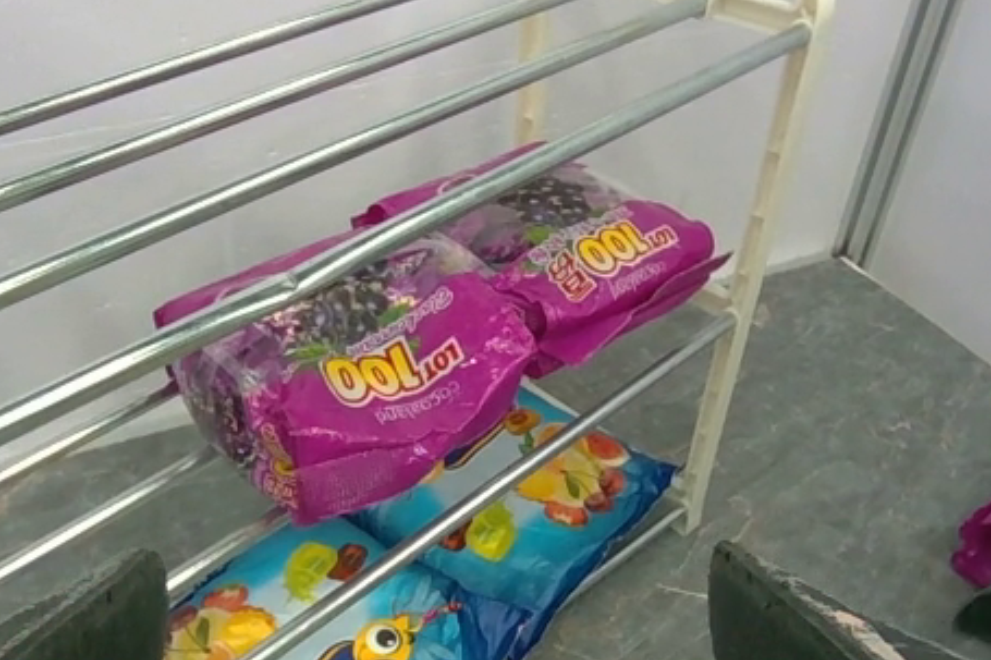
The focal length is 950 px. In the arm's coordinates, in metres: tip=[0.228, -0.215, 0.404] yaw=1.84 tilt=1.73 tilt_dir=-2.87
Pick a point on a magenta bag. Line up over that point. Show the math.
Magenta bag: at (371, 377)
Where the gripper would land: below the picture
Error right in the picture ≈ -0.029 m
Error up in the picture ≈ 0.236 m
Picture right, in the arm's axes = (cos(yaw), sin(yaw)) = (cos(1.84), sin(1.84)) = (-0.266, 0.964)
Picture up, in the arm's axes = (-sin(yaw), cos(yaw)) = (-0.964, -0.266)
Move = error right × picture right + error up × picture up = -0.029 × (-0.266, 0.964) + 0.236 × (-0.964, -0.266) = (-0.220, -0.091) m
Target = tip + move = (0.228, -0.215) + (-0.220, -0.091) = (0.008, -0.306) m
Length of the move = √((-0.220)² + (-0.091)²) = 0.238 m
Lined up already (within 0.02 m)? 0.238 ≥ 0.02, so no
